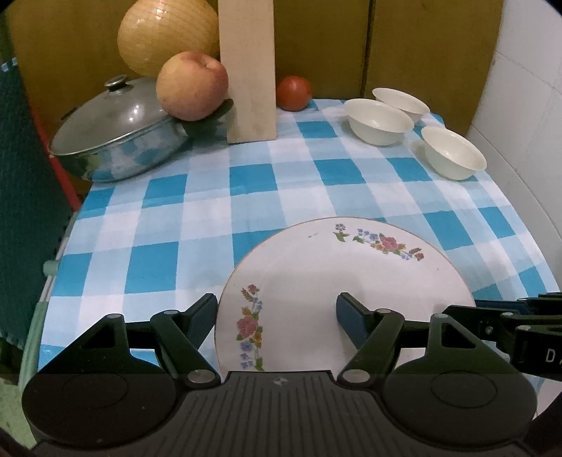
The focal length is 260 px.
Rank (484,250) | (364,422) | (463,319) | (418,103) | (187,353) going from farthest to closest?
(418,103) > (484,250) > (463,319) > (187,353) > (364,422)

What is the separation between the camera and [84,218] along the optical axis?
10.75 inches

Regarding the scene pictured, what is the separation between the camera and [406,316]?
15.6 centimetres

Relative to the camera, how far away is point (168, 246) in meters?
0.249

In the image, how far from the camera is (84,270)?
227mm

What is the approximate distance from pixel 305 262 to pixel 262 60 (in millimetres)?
275

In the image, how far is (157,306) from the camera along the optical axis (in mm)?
208

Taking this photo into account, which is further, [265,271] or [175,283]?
[175,283]

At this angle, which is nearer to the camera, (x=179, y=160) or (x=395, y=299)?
(x=395, y=299)

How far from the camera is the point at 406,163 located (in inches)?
13.63

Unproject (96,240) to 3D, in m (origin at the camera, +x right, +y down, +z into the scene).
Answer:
(-0.215, 0.003, 0.252)

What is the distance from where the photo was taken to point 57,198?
57.4 centimetres

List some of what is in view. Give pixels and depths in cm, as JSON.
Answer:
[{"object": "lidded steel pot", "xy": [116, 141], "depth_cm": 23.8}, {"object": "reddish apple", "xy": [191, 90], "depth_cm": 22.0}]

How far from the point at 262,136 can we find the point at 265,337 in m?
0.294

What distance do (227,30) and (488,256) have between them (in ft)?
1.407

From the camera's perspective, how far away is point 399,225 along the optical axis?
272 millimetres

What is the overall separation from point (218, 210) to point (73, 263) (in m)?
0.186

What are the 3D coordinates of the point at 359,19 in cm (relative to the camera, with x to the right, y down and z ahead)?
(14.6, -40.7, 34.7)
